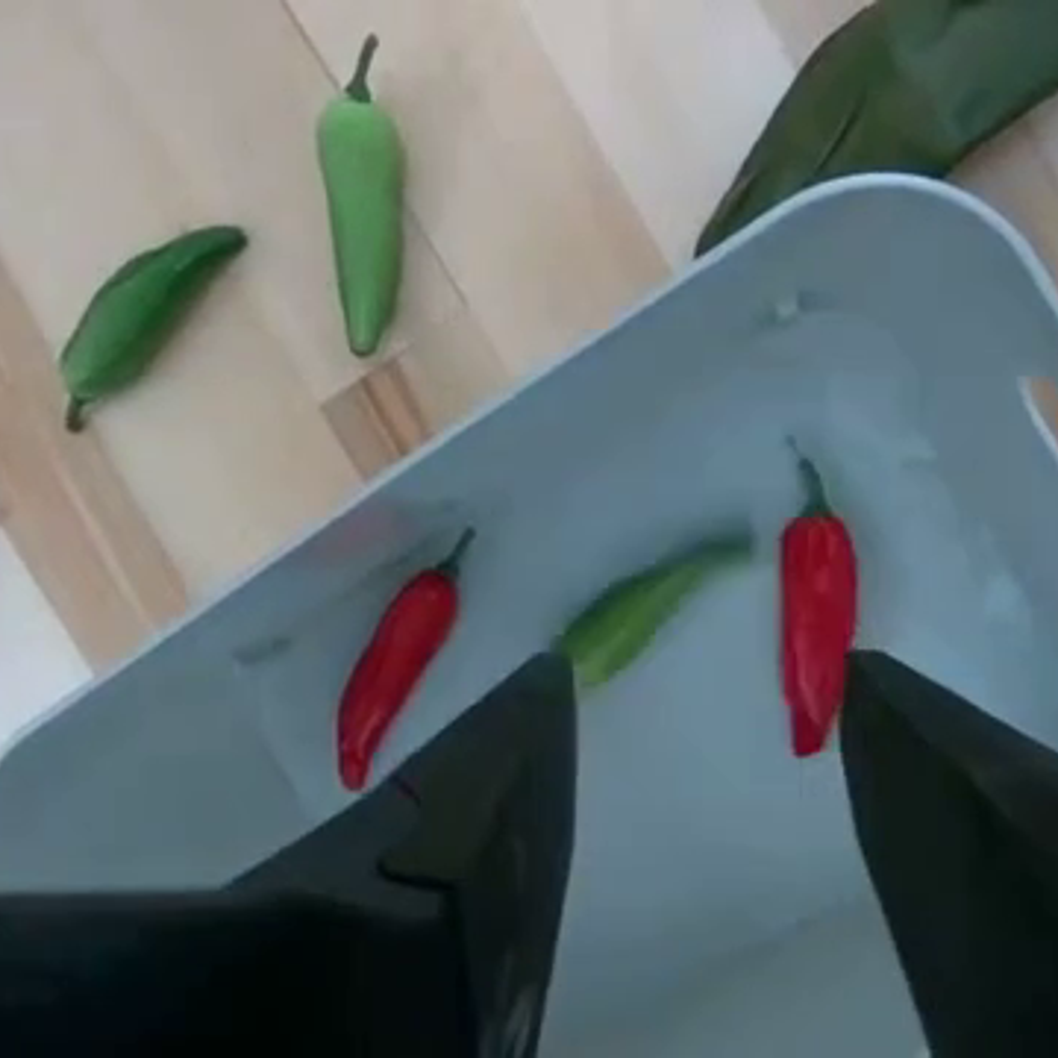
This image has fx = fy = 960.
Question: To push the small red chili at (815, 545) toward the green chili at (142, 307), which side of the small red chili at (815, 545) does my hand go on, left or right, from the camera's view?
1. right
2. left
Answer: 1

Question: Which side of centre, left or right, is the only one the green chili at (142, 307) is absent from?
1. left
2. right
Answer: 2

